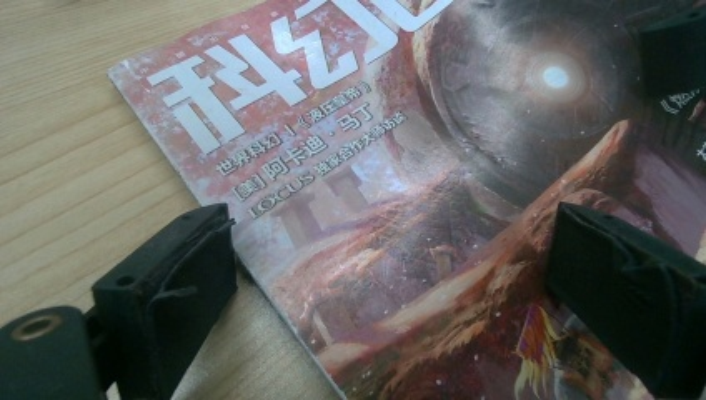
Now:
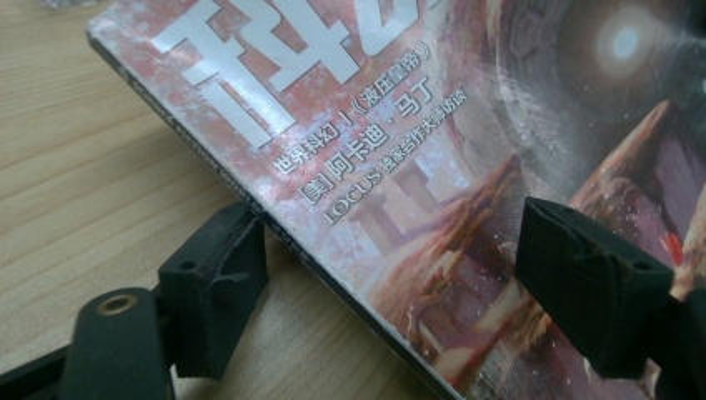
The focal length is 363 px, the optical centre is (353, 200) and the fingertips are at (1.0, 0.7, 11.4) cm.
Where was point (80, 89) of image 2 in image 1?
[91, 70]
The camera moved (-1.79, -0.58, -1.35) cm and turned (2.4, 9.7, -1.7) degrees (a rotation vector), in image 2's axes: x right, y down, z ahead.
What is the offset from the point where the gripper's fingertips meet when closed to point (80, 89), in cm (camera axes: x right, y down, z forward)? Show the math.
In image 1: (91, 70)
Lens distortion: small
Corrected for the turn = (91, 70) rotated by (-2.4, -9.7, 1.7) degrees = (-6, 59)
Shift in x = -6 - 80 = -86 px
Pixels from centre = -6 - 353 = -359 px
Depth = (focal length * move right - pixels from centre * move ahead) / shift = (363 * (-1.79) - (-359) * (-1.35)) / (-86) = (-649.77 - 484.65) / (-86) = -1134.42 / (-86) = 13.2 cm
Right of the camera = (x - centre x) * depth / focal length = (80 - 353) * 13.2 / 363 = -9.9 cm
Down from the camera = (y - centre y) * depth / focal length = (89 - 200) * 13.2 / 363 = -4.0 cm
From the fingertips = (right, down, depth) - fingertips = (-9.9, -4.0, 13.2) - (1.0, 0.7, 11.4) = (-10.9, -4.7, 1.8) cm
Between the fingers? no
